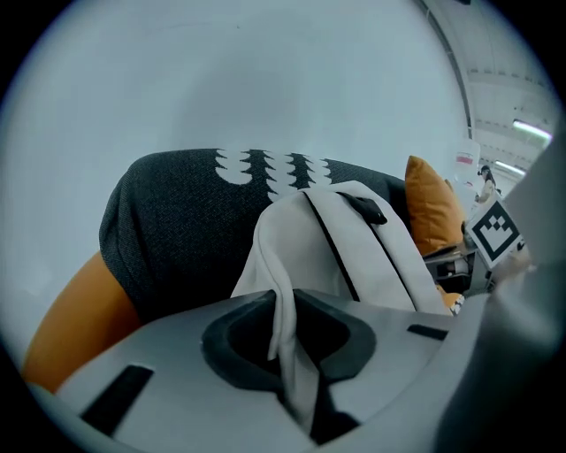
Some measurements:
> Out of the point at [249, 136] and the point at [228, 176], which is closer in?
the point at [228, 176]
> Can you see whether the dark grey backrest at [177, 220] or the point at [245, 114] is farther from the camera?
the point at [245, 114]
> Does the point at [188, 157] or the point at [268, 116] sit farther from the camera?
the point at [268, 116]
